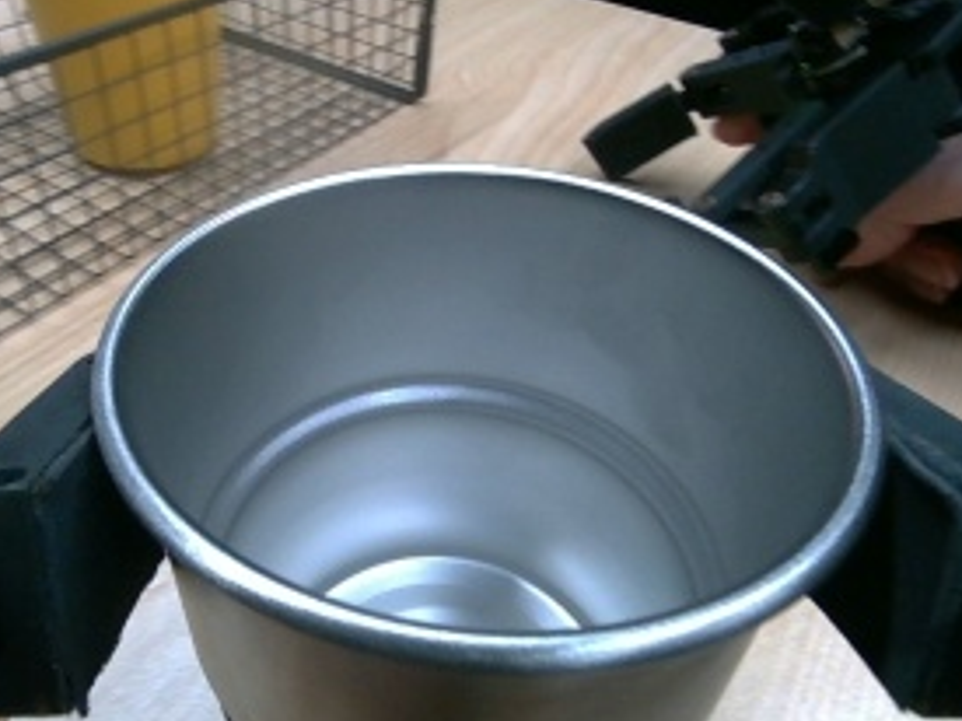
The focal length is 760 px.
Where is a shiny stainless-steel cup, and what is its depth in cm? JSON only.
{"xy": [491, 414], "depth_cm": 12.4}
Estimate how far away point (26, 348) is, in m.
0.227
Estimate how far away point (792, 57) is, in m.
0.251
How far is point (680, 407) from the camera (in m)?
0.097
